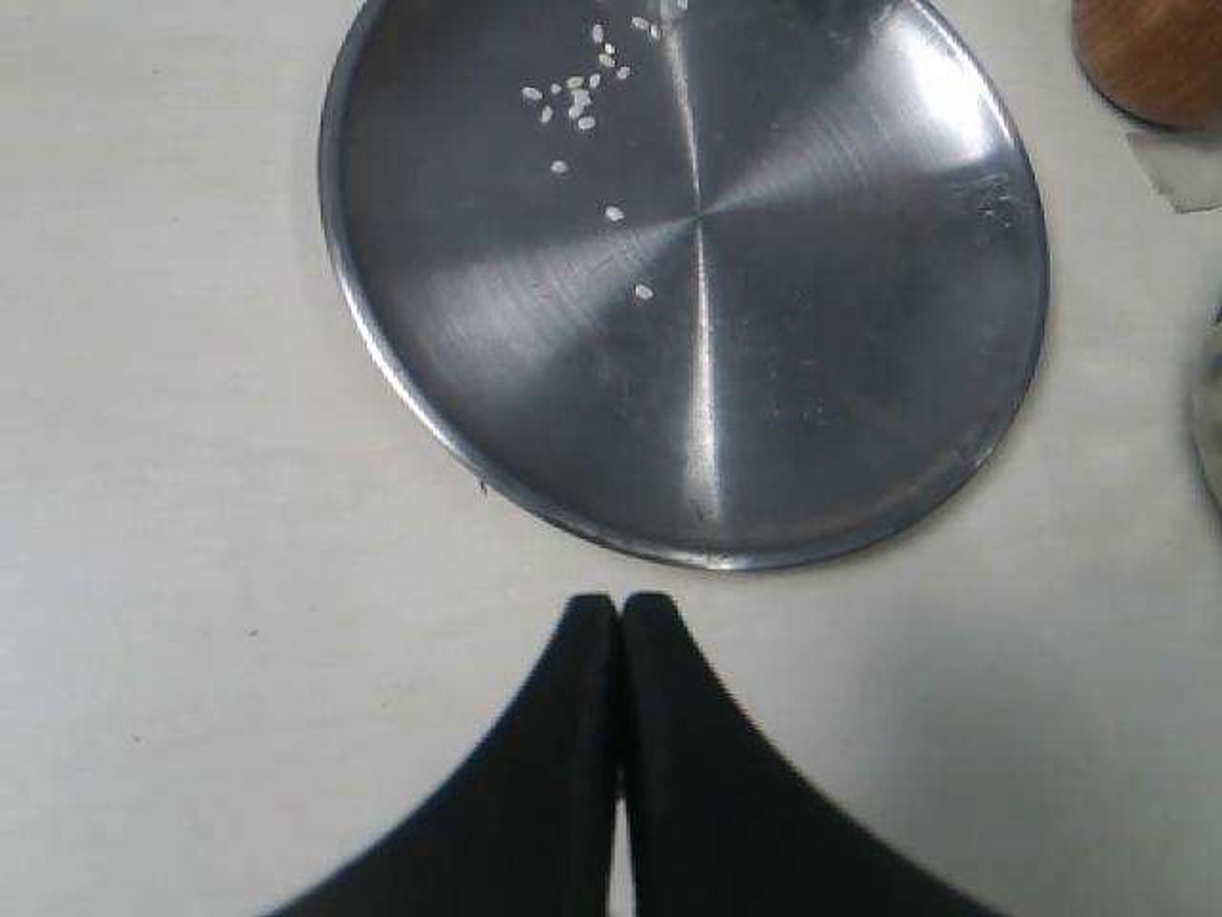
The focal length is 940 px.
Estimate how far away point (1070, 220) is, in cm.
29.6
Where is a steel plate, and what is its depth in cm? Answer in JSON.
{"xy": [753, 371], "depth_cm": 25.1}
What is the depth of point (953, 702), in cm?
24.2
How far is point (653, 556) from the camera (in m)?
0.222
